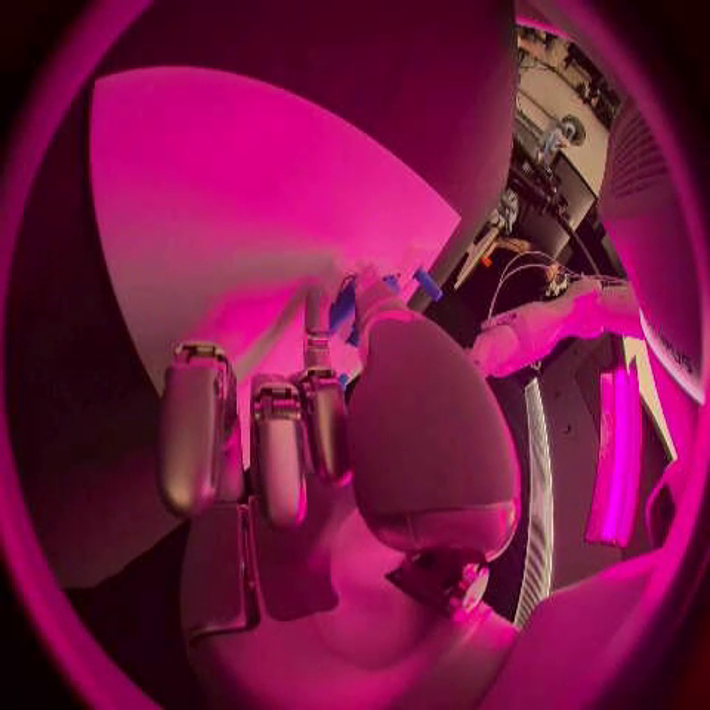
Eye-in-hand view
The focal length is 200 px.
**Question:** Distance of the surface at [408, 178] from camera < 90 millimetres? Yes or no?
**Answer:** No.

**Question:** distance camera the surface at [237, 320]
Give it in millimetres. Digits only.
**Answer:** 96

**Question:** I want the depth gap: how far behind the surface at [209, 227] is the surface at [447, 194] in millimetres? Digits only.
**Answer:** 126

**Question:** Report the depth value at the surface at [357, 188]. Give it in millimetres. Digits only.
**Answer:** 96

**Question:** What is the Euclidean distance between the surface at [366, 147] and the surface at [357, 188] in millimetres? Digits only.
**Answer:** 20

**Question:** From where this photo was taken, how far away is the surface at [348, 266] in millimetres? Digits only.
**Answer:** 142

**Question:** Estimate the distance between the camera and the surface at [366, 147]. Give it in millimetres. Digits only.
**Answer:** 80

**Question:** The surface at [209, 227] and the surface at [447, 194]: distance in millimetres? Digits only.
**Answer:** 231

